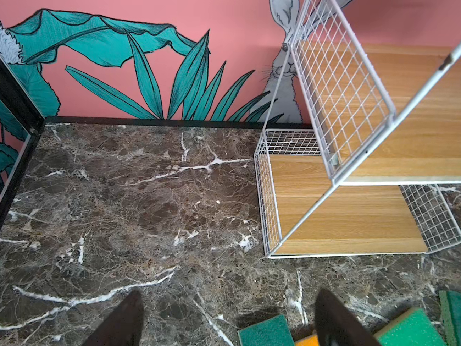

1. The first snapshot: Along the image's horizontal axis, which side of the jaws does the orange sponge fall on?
right
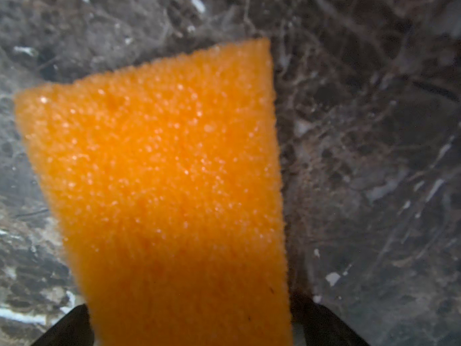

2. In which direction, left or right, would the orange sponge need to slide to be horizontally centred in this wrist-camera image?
right
